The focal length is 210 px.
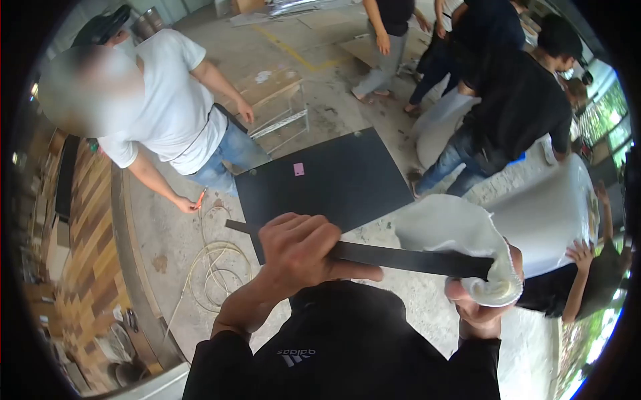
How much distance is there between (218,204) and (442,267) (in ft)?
5.342

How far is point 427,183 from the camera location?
1.252 metres

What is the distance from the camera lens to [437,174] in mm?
1116

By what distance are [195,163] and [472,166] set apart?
1259 millimetres

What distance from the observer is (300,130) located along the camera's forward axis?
64.11 inches

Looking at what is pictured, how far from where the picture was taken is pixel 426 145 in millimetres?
1432

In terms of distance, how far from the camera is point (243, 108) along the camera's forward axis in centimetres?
81.2

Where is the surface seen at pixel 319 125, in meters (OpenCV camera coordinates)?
(-0.048, -0.616, 1.640)

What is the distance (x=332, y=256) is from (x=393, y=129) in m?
1.674

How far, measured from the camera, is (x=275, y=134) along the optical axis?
184.8cm

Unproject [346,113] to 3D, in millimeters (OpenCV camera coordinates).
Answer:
(194, -769, 1724)

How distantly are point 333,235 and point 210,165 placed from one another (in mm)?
817

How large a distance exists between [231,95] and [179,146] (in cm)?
30.9

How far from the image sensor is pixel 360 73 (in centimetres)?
182.2

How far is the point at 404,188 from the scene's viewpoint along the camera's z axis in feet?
2.853

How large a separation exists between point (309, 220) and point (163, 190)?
795mm

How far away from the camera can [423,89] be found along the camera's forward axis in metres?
1.497

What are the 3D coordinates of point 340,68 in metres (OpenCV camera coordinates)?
(0.164, -1.368, 1.834)
